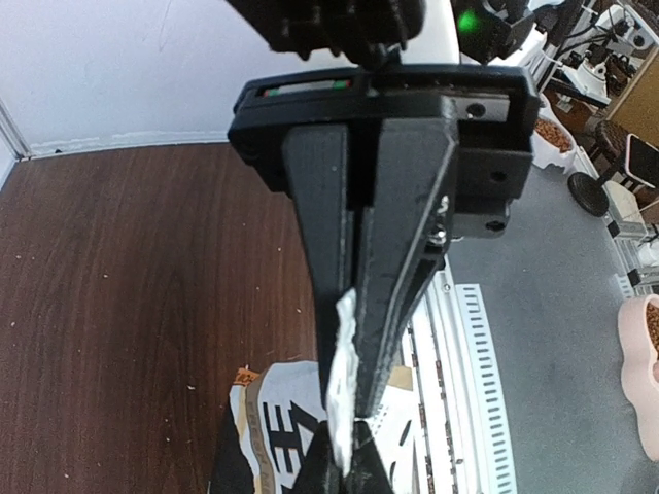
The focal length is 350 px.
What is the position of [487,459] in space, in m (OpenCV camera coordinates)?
(0.180, 0.243, 0.344)

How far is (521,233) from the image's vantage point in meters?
0.520

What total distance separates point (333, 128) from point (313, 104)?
13mm

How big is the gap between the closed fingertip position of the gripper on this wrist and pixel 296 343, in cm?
30.7

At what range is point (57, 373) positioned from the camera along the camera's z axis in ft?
1.053

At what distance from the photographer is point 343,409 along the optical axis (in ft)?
0.250

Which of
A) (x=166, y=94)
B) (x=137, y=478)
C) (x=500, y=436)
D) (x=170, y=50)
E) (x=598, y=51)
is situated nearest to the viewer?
(x=137, y=478)

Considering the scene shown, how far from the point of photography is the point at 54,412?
0.297 meters

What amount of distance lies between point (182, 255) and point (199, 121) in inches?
11.02

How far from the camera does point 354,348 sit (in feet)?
0.274

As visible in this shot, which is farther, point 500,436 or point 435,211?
point 500,436

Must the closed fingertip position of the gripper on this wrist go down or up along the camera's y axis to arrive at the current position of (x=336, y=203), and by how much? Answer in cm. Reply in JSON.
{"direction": "up", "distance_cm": 6.7}

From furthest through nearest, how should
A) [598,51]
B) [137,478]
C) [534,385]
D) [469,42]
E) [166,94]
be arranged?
[598,51] > [166,94] > [534,385] > [137,478] > [469,42]

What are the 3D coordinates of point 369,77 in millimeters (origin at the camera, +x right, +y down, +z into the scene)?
(10, -56, 97)

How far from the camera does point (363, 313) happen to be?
0.084 metres

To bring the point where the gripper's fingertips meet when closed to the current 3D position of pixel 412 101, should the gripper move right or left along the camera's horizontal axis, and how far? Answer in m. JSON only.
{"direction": "right", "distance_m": 0.019}

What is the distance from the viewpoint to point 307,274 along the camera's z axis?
0.437 meters

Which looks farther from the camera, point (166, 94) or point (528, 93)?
point (166, 94)

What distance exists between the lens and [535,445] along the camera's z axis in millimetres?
355

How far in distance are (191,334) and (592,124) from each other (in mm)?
2720

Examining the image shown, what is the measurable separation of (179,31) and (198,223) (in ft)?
0.982

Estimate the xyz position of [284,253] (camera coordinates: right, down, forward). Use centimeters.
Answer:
(-7.0, -0.6, 44.7)

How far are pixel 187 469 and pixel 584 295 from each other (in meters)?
0.620

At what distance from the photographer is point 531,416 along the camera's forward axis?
0.374 m

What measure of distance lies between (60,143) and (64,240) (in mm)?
274

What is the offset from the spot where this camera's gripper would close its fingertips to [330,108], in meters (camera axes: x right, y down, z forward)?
(-0.004, -0.097, 0.002)

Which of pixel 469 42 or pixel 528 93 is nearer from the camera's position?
pixel 528 93
